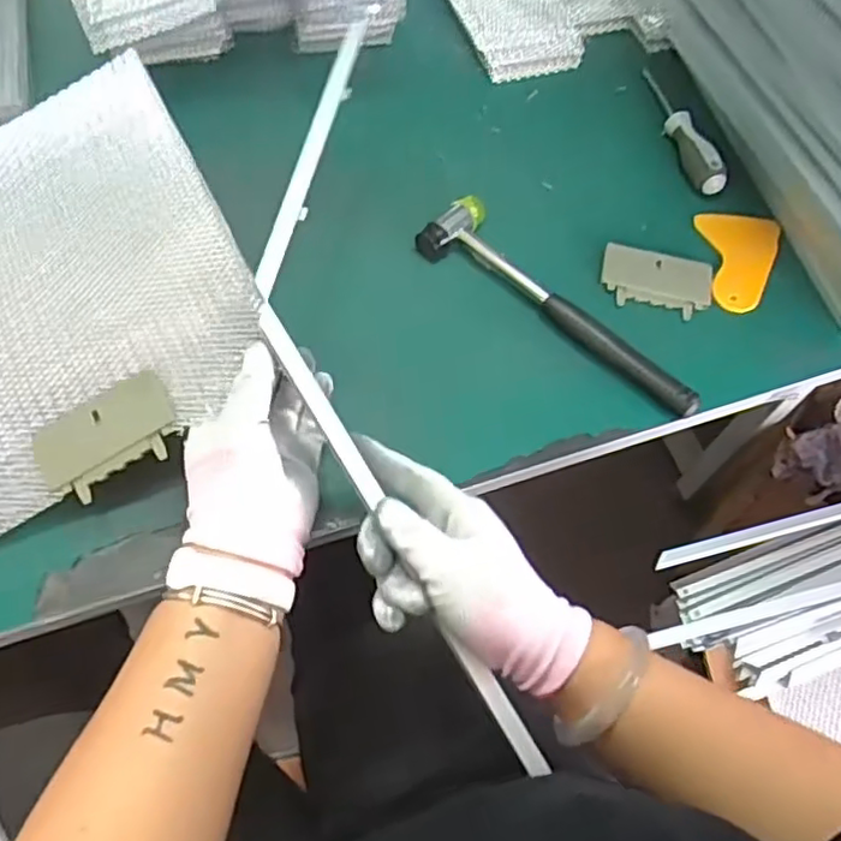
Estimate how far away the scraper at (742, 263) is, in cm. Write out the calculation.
Edges: (736, 215), (736, 314)
Physical span ≈ 8.2 cm
Span in pixels = 314 - 215 = 99 px
Focal length ≈ 750 px
Distance = focal length · physical span / span in pixels = 750 · 8.2 / 99 = 62.1 cm
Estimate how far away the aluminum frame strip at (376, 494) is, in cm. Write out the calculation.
Edges: (260, 308), (540, 774)
Physical span ≈ 31.7 cm
Span in pixels = √((540 - 260)² + (774 - 308)²) = 544 px
Distance = focal length · physical span / span in pixels = 750 · 31.7 / 544 = 43.7 cm
